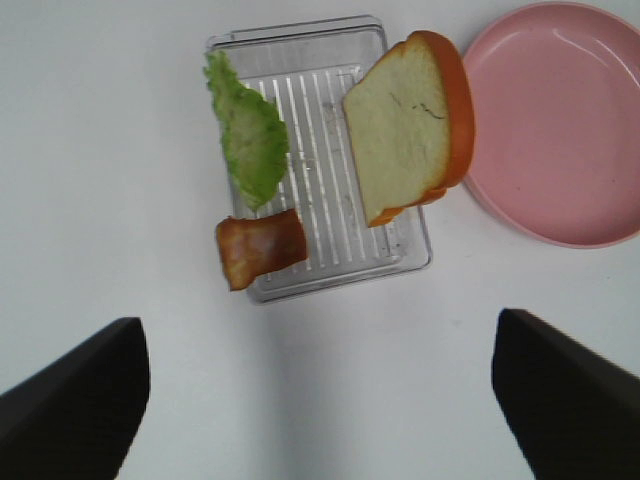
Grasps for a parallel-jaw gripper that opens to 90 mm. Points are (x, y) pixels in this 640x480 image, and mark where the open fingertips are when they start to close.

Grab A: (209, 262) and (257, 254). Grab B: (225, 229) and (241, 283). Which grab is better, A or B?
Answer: A

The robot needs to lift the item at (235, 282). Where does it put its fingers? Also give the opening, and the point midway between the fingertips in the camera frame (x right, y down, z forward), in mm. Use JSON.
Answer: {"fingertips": [[204, 261], [261, 249]], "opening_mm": 37, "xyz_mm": [-55, 24, 319]}

